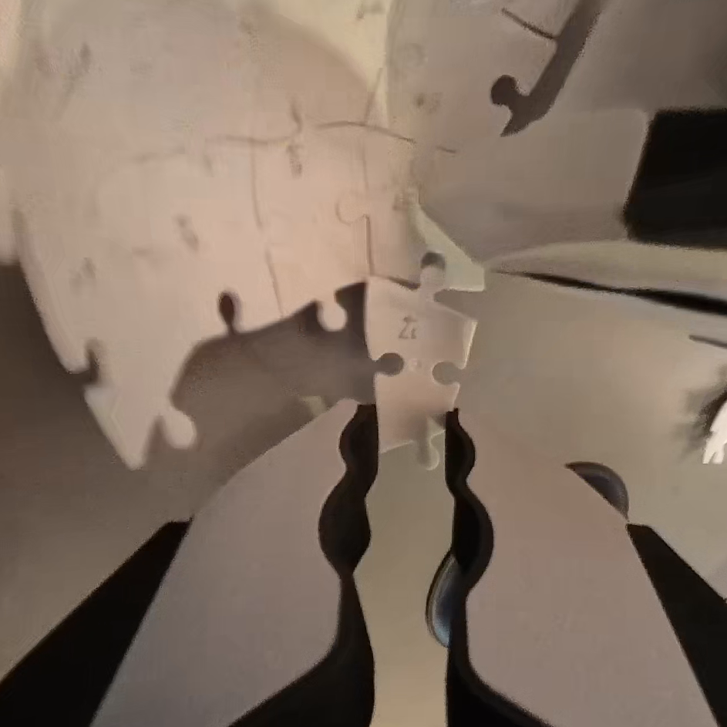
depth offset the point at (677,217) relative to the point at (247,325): -5.5 centimetres
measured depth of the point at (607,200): 8.1 centimetres
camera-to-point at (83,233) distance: 10.3 centimetres
